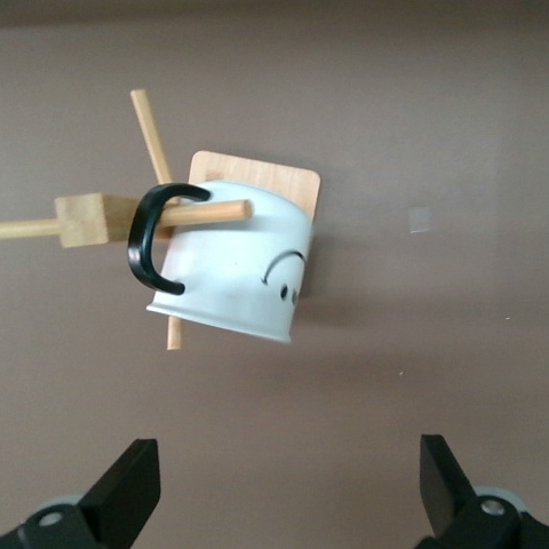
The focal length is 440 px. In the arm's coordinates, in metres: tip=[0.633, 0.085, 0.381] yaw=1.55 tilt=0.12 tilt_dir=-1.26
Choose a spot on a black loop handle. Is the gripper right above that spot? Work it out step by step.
Black loop handle: pixel (150, 208)
Spot straight below the gripper: (347, 290)
Gap right in the picture ≈ -0.082 m
Gap up in the picture ≈ 0.091 m
Picture right, in the arm's axes = (cos(yaw), sin(yaw)) = (cos(1.55), sin(1.55)) = (0.021, 1.000)
Picture up, in the arm's axes = (-sin(yaw), cos(yaw)) = (-1.000, 0.021)
Move = gap right × picture right + gap up × picture up = -0.082 × (0.021, 1.000) + 0.091 × (-1.000, 0.021) = (-0.093, -0.080) m
Target = tip + move = (0.633, 0.085) + (-0.093, -0.080) = (0.540, 0.005) m
Distance to move = √((-0.093)² + (-0.080)²) = 0.123 m
Lined up (within 0.02 m)? 0.123 ≥ 0.02, so no
